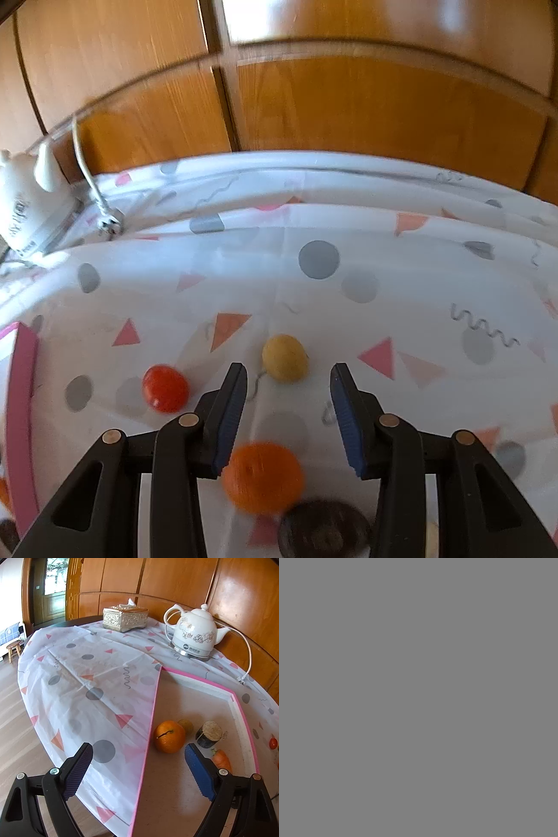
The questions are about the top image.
The camera is separated from the red tomato at <164, 389> by 13.4 cm.
The camera is separated from the yellow fruit at <285, 359> by 14.3 cm.
The camera is separated from the blurred orange at <264, 476> by 9.6 cm.
The true width of the yellow fruit at <285, 359> is 2.6 cm.
In the real scene, the blurred orange at <264, 476> and the red tomato at <164, 389> are separated by 7.5 cm, point to point.
